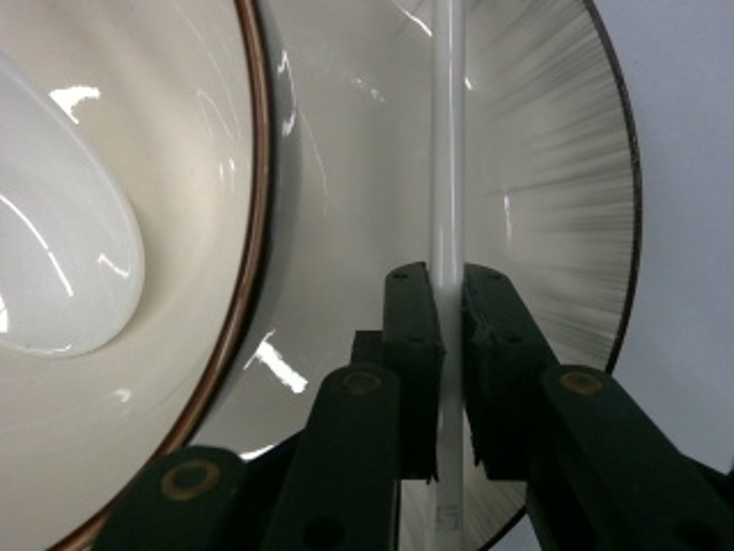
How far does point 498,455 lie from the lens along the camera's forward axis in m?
0.076

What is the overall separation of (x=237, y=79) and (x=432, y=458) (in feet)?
0.289

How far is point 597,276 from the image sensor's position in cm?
10.5

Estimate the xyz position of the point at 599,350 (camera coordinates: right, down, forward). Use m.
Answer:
(0.050, 0.016, 0.104)

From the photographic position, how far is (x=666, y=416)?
132 millimetres

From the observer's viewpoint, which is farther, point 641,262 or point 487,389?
point 641,262

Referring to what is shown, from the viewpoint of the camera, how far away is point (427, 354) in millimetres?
75

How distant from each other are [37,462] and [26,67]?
3.38 inches

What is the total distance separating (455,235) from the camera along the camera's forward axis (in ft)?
0.297

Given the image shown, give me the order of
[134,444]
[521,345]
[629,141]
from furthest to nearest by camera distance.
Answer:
[134,444]
[629,141]
[521,345]

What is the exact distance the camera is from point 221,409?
127 millimetres

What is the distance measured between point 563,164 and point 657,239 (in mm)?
44

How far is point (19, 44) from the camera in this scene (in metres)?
0.108

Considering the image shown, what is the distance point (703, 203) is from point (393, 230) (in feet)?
0.278

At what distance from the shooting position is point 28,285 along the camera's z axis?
0.105 m

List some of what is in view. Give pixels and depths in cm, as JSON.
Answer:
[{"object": "smooth white chopstick", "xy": [448, 138], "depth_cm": 9.0}, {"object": "glossy ribbed saucer", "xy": [556, 207], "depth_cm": 10.9}]

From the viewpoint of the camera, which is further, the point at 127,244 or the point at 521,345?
the point at 127,244

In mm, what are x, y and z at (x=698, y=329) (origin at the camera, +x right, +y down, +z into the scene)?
(91, 15, 130)
